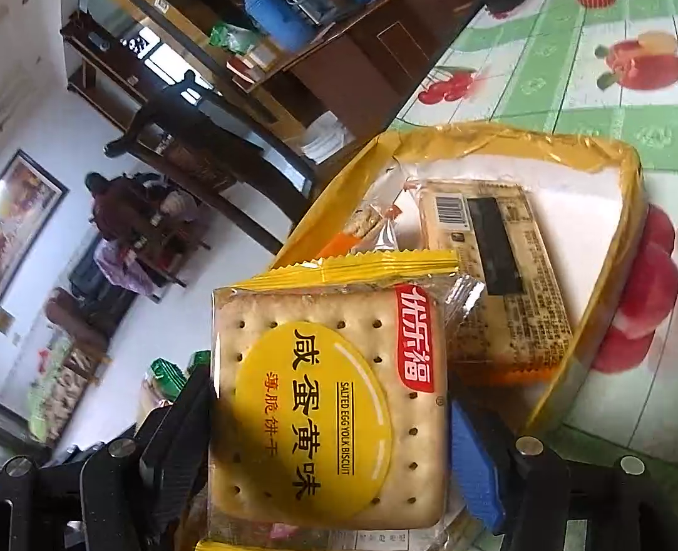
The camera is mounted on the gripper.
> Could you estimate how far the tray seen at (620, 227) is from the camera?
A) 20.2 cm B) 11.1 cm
B
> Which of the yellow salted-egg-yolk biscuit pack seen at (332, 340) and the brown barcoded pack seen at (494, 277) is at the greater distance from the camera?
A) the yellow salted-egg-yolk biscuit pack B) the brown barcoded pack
B
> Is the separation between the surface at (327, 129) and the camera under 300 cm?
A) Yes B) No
A
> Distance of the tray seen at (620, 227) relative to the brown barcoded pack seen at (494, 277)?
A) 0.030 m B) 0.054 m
B
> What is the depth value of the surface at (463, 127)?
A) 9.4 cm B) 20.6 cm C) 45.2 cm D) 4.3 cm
B
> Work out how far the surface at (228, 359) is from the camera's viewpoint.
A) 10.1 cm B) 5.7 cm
A
